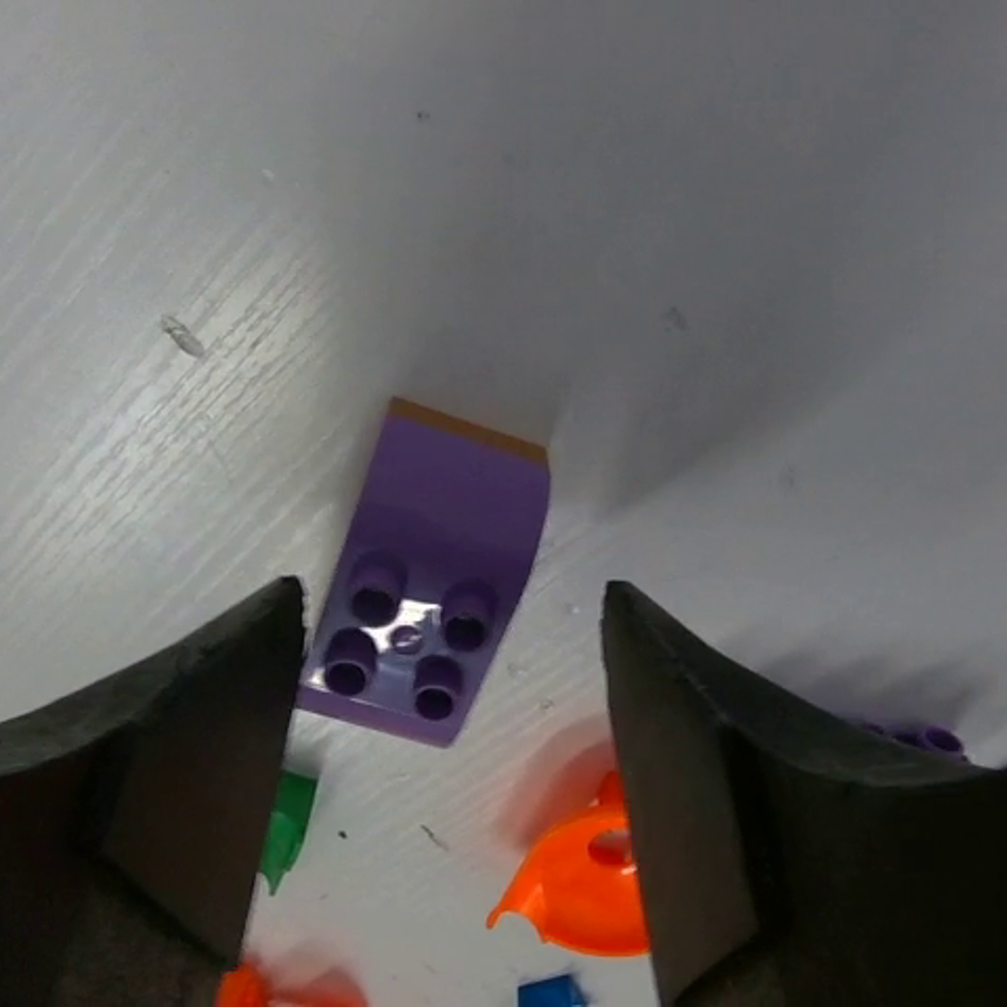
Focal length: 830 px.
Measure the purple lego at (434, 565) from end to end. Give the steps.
Actual span ≈ 5.9 cm
Edge pixels: (380, 728), (480, 428)
Span in the image = √((480 - 380)² + (728 - 428)²) = 316 px
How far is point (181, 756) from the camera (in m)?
0.089
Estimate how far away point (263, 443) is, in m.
0.158
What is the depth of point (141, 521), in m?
0.165
